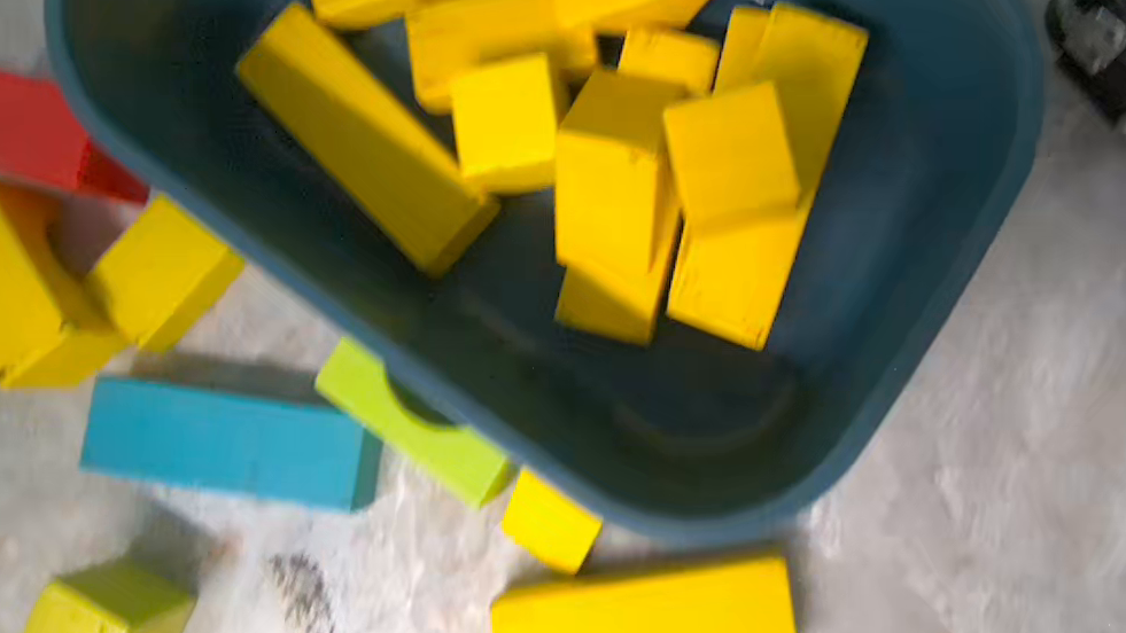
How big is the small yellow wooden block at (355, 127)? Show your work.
Actual span ≈ 9.3 cm
Edges: (264, 32), (467, 245)
Span in the image = √((467 − 264)² + (245 − 32)²) = 294 px
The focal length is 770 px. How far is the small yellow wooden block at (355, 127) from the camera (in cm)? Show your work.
Depth = focal length × actual span / span in the image = 770 × 9.3 / 294 = 24.4 cm
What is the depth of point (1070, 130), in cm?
25.0
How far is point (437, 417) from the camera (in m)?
0.229
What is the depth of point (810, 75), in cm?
22.8
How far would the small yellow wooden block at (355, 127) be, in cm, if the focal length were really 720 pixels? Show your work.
Depth = focal length × actual span / span in the image = 720 × 9.3 / 294 = 22.8 cm
